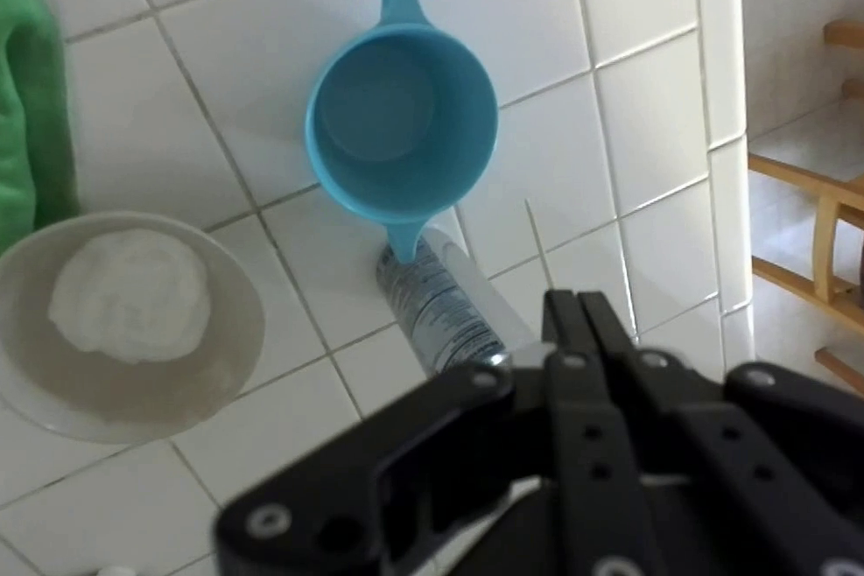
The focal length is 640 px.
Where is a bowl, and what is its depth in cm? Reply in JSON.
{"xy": [403, 125], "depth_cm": 37.0}
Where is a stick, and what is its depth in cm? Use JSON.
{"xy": [538, 244], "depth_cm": 44.2}
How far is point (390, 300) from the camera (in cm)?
37.2
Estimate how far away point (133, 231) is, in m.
0.333
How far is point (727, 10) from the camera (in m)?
0.418
